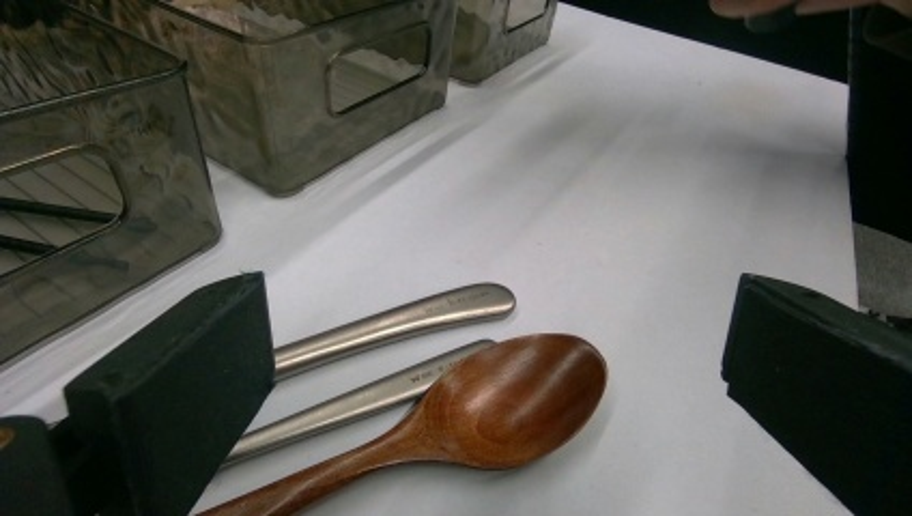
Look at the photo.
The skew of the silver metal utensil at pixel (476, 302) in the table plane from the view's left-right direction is 24 degrees.
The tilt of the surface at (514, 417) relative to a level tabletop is 19 degrees.
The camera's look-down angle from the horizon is 44 degrees.
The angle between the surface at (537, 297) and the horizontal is 0 degrees.
